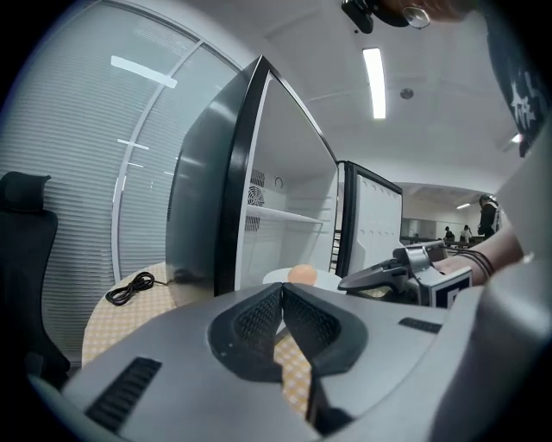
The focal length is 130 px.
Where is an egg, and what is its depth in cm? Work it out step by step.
Position in the image: (301, 274)
Edges: (288, 272), (317, 275)
Size in pixels = sqrt((317 - 288)^2 + (275 - 272)^2) = 29 px
Physical size: about 5.5 cm
Depth = focal length * physical size / size in pixels = 130 * 5.5 / 29 = 24.7 cm
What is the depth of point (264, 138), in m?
0.28
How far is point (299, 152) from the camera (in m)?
0.34
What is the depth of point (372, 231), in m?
0.43
